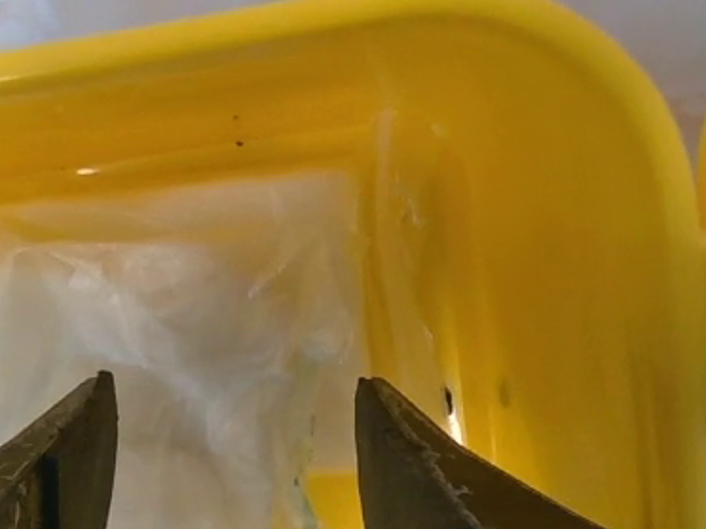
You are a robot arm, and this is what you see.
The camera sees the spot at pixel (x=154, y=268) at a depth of 16.3 centimeters.
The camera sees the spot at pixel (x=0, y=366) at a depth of 15.8 centimeters.
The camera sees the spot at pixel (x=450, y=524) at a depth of 8.4 centimeters.
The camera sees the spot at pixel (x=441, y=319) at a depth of 18.9 centimeters.
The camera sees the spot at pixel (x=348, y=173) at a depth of 17.9 centimeters.
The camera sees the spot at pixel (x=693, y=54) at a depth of 18.9 centimeters.
